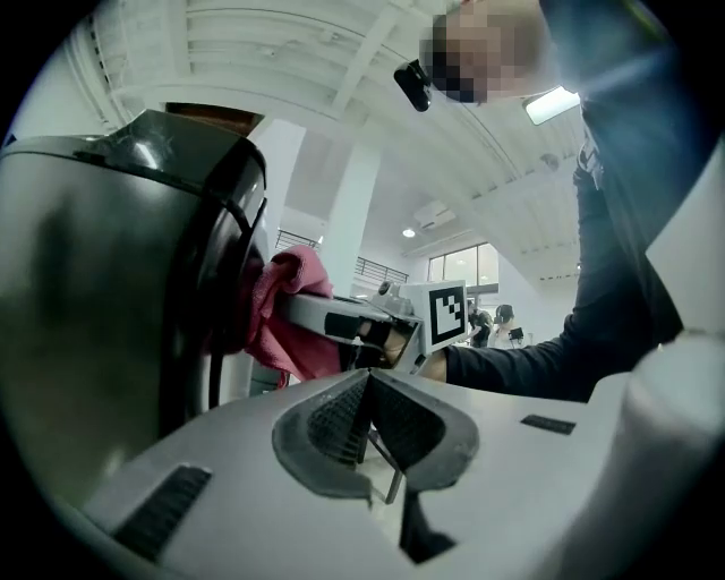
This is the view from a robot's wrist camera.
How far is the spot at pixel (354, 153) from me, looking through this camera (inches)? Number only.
40.6
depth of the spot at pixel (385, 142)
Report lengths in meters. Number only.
1.241
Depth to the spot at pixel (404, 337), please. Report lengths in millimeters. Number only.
145
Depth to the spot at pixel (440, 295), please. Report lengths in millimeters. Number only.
151
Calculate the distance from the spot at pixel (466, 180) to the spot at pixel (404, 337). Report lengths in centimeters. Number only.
232.7
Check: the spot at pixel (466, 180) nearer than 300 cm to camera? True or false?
true
